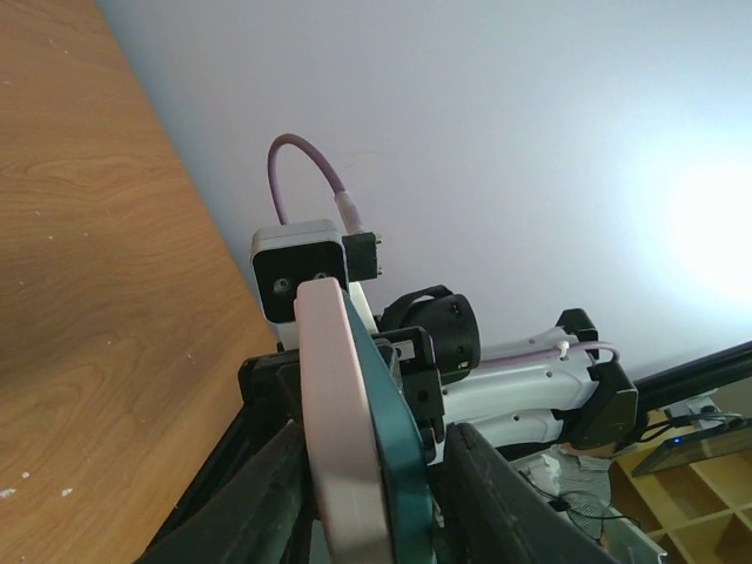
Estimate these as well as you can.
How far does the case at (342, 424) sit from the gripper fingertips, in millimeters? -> About 21mm straight-line.
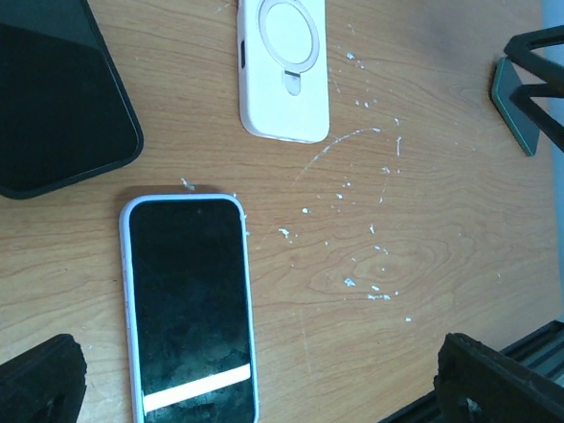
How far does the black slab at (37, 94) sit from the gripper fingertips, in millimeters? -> About 160mm straight-line.
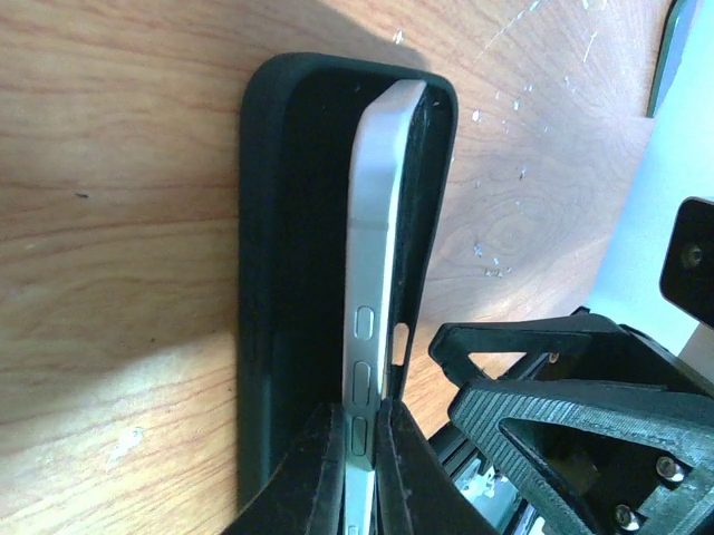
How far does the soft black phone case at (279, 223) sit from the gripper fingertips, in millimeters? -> About 49mm straight-line.
